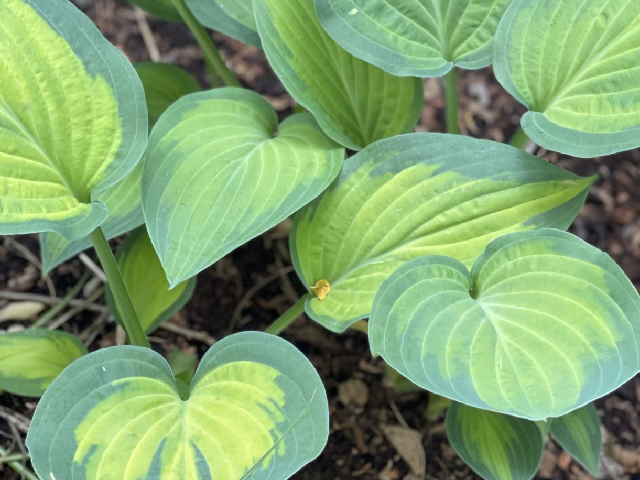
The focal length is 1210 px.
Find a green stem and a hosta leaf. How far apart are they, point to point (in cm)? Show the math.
Green stem: at (119, 290), depth ≈ 61.2 cm
Hosta leaf: at (420, 213), depth ≈ 61.1 cm
Offset in the image plane ≈ 15.7 cm
Depth offset = 61.2 - 61.1 = 0.1 cm
Straight-line distance = √(offset in the image plane² + depth offset²) = √(15.7² + 0.1²) = 15.7 cm
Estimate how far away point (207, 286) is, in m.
0.762
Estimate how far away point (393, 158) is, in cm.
61.3
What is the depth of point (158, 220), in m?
0.580
